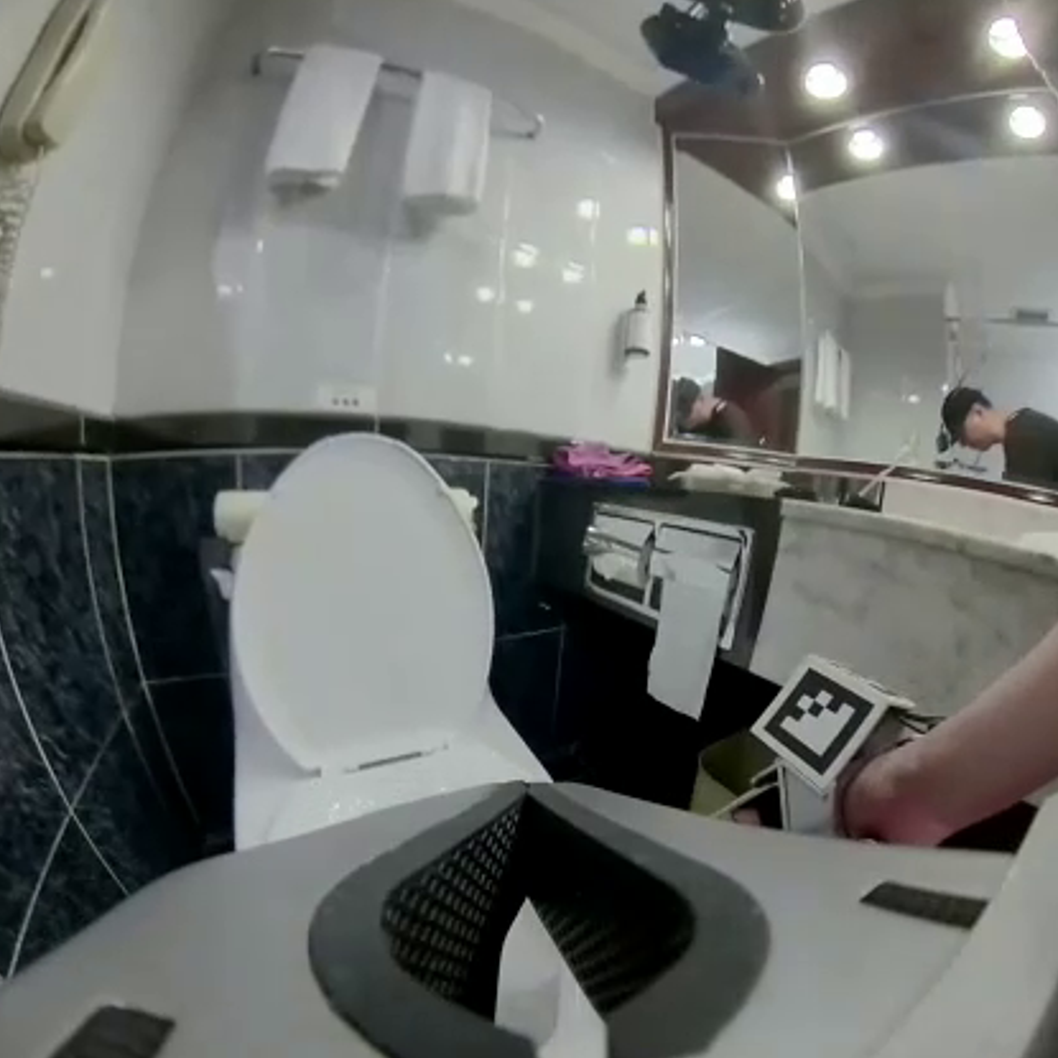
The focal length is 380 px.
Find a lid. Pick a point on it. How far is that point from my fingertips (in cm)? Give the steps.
Where the fingertips would meet: at (552, 764), depth ≈ 11.0 cm
Lid: at (365, 595), depth ≈ 49.9 cm
Ahead = object depth - fingertip depth = 49.9 - 11.0 = 38.9 cm
Right of the fingertips ≈ -22.5 cm
Down from the fingertips ≈ -4.4 cm
Distance = sqrt(ahead^2 + right^2 + down^2) = sqrt(38.9^2 + (-22.5)^2 + (-4.4)^2) = 45.2 cm
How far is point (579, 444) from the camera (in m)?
0.857
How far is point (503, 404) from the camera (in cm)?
75.4
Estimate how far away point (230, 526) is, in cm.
49.4
